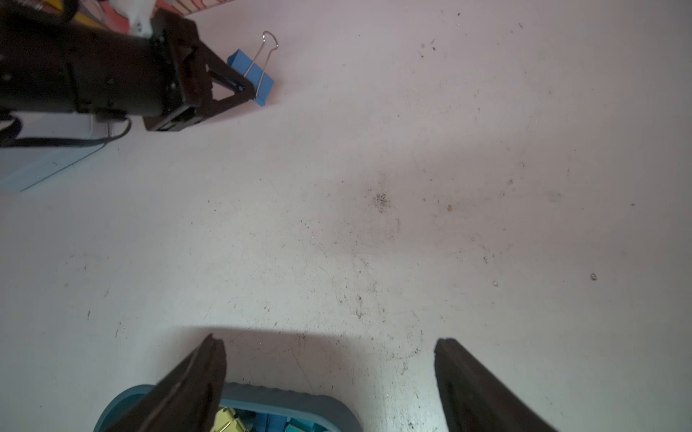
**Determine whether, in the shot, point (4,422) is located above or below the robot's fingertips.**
In the shot, point (4,422) is below the robot's fingertips.

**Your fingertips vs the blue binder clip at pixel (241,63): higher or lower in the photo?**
The fingertips are lower in the photo.

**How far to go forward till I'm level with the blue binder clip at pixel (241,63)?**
26.9 centimeters from the fingertips.

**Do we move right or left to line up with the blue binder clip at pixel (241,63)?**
Pretty sure it's left.

